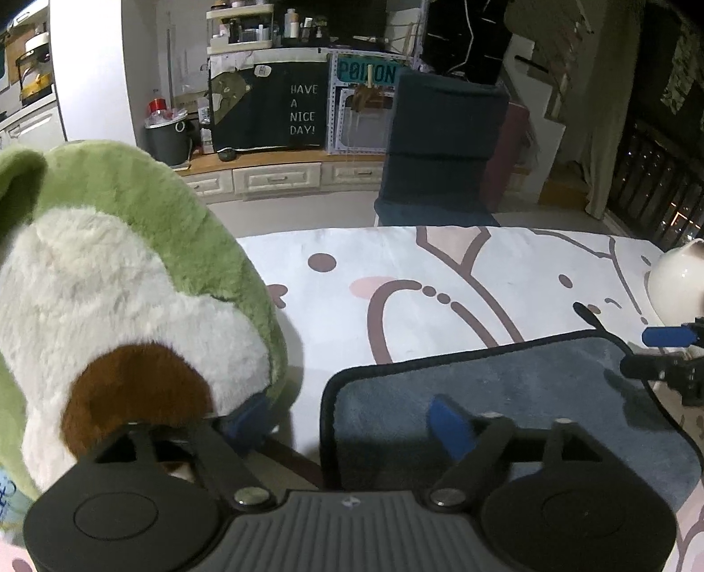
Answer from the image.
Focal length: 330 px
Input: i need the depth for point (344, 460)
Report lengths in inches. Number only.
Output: 6.2
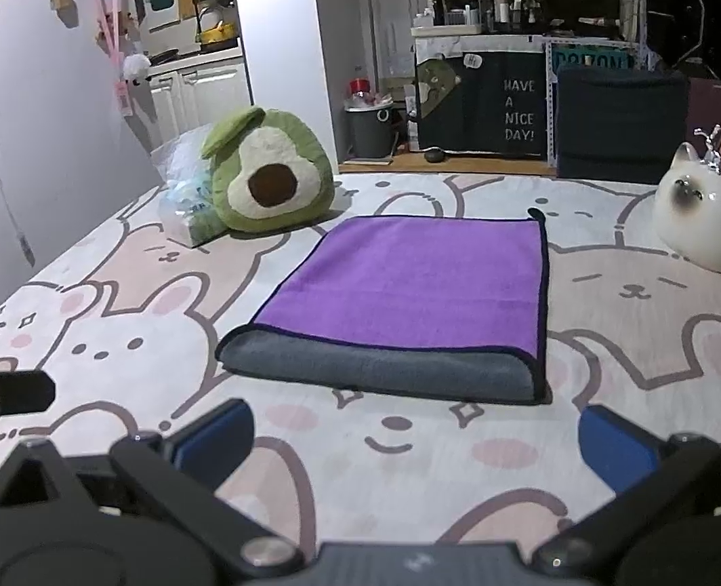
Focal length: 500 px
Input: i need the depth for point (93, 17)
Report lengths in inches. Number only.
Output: 41.6
